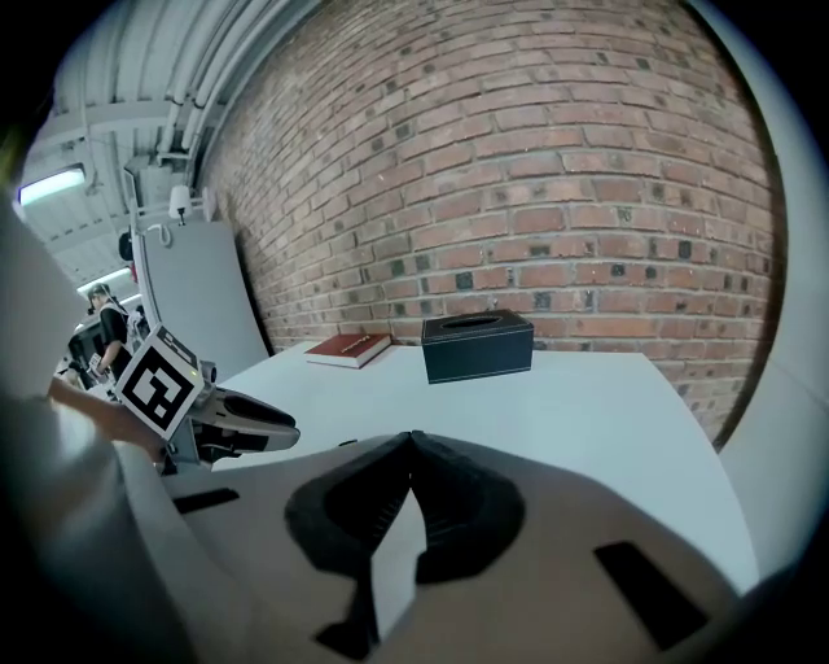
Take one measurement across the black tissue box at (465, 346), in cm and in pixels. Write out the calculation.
Actual span ≈ 19.6 cm
Endpoints: (424, 352), (533, 337)
Span in pixels = √((533 − 424)² + (352 − 337)²) = 110 px
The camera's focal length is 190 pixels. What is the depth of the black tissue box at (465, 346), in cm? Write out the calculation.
Distance = focal length × actual span ÷ span in pixels = 190 × 19.6 ÷ 110 = 33.9 cm
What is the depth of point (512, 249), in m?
0.375
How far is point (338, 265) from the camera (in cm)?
59.9
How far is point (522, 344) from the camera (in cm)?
32.1
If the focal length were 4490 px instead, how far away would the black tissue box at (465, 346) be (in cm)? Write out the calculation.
Distance = focal length × actual span ÷ span in pixels = 4490 × 19.6 ÷ 110 = 800.0 cm
